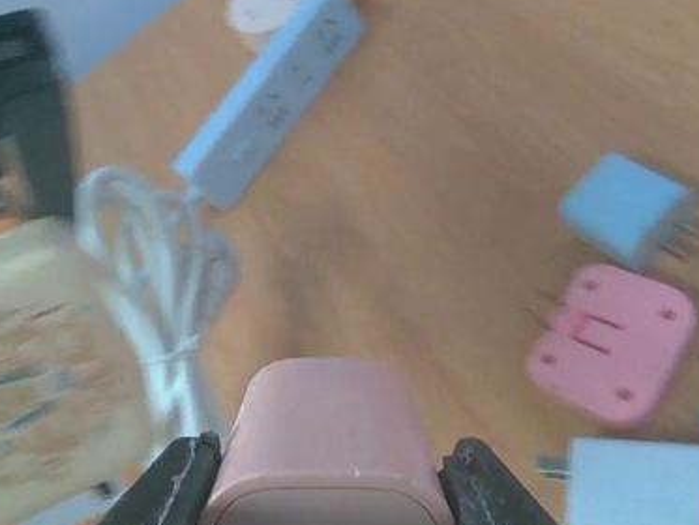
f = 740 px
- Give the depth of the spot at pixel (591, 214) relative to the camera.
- 344 millimetres
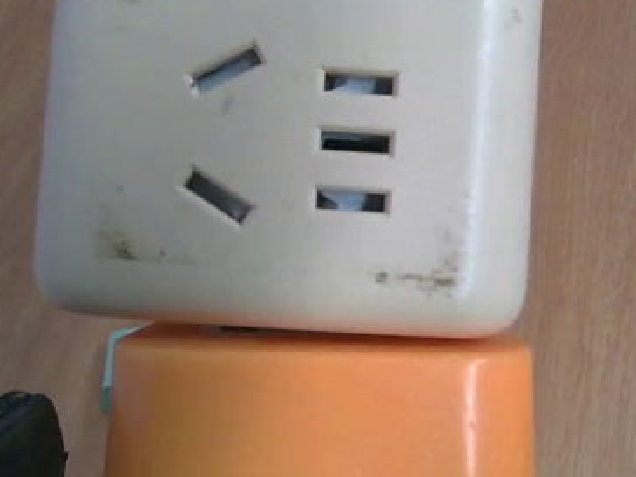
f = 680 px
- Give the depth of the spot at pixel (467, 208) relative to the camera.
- 71 millimetres
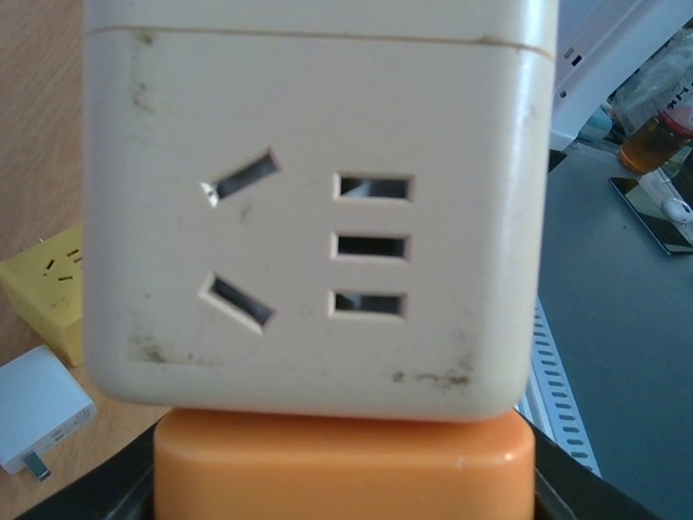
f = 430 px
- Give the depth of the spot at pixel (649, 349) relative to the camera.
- 504 millimetres
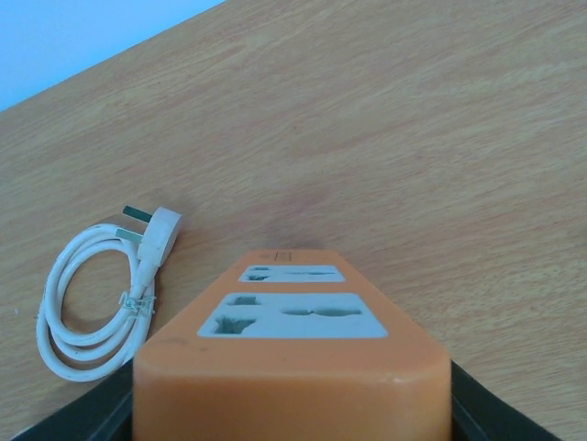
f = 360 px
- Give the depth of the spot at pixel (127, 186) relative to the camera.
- 285 millimetres
